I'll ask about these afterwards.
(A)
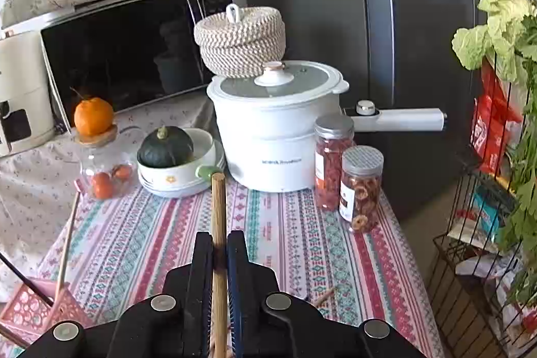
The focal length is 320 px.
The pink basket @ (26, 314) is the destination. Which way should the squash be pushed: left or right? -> Left
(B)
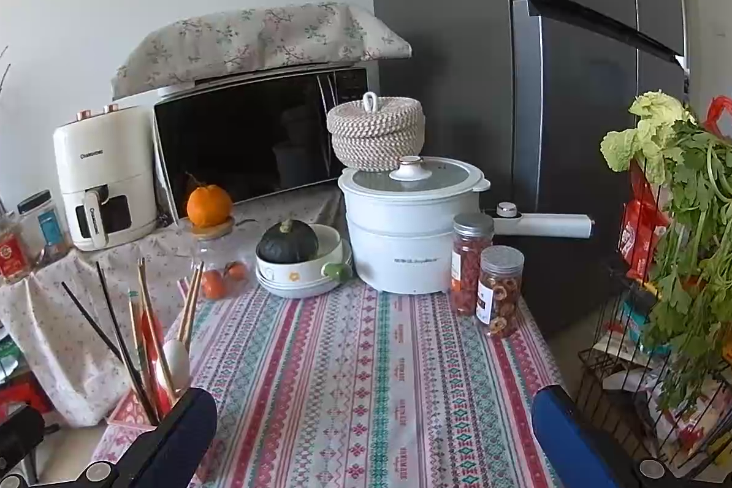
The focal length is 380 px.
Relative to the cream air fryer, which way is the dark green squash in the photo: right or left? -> Right
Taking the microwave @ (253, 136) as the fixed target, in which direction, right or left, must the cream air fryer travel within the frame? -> Right
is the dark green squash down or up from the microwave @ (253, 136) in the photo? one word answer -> Down
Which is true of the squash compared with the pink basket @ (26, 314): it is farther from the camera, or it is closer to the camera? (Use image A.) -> Farther
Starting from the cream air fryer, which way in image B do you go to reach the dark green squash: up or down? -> Down
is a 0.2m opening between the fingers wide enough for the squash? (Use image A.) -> Yes
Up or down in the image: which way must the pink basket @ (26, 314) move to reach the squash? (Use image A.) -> Up
